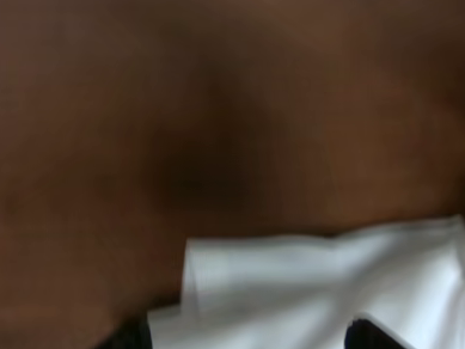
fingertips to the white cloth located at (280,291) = 124 mm
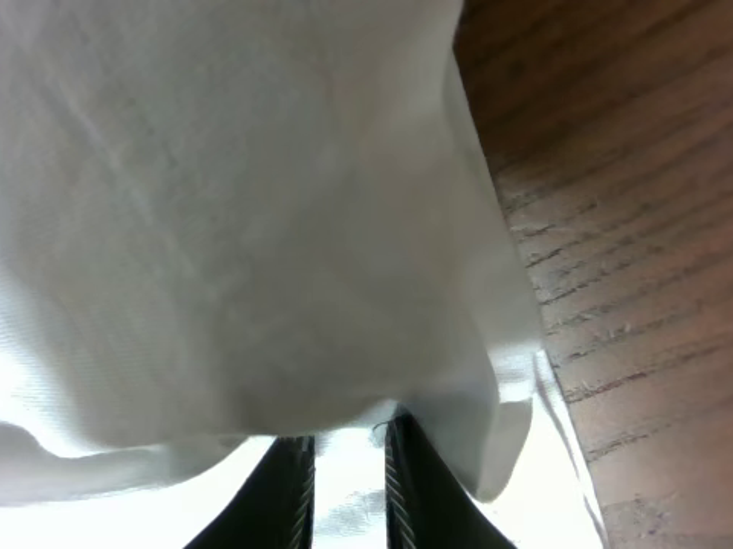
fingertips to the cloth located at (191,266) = 46 mm
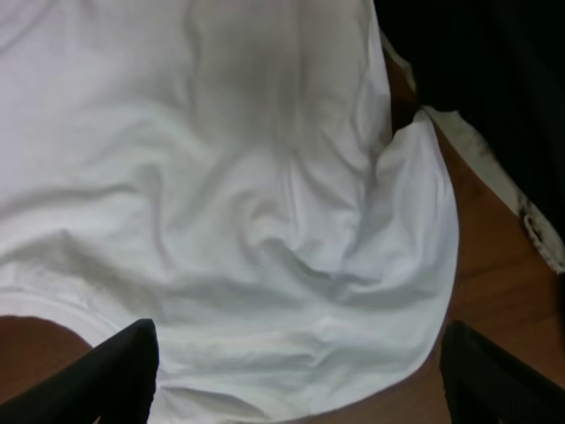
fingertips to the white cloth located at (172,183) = 227 mm
